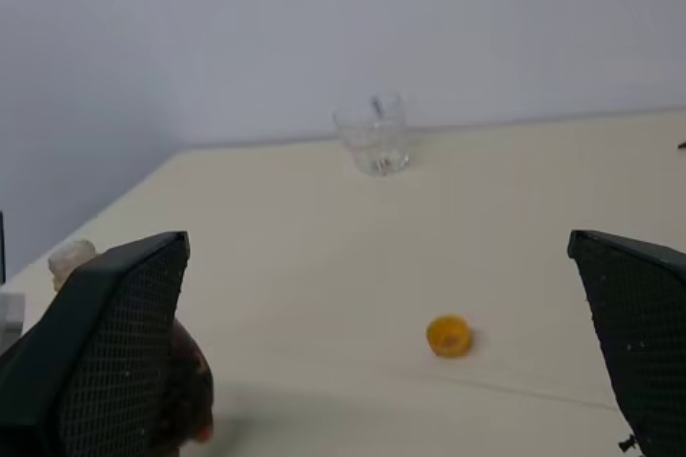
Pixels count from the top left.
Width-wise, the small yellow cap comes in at 3.1 centimeters.
